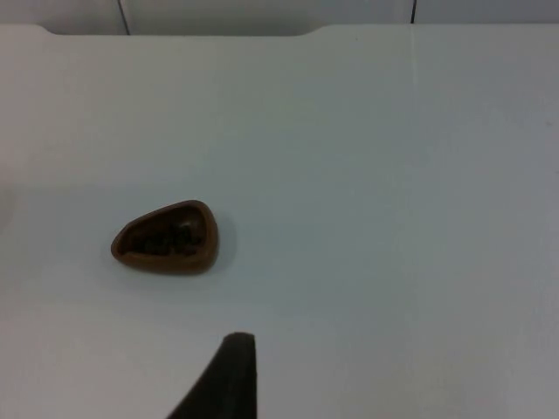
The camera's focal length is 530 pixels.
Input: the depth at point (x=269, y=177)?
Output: 21.5 in.
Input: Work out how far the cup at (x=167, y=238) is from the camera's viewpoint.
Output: 19.4 in.
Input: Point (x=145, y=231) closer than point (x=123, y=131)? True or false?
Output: True.
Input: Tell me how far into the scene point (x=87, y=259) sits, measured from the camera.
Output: 19.4 in.
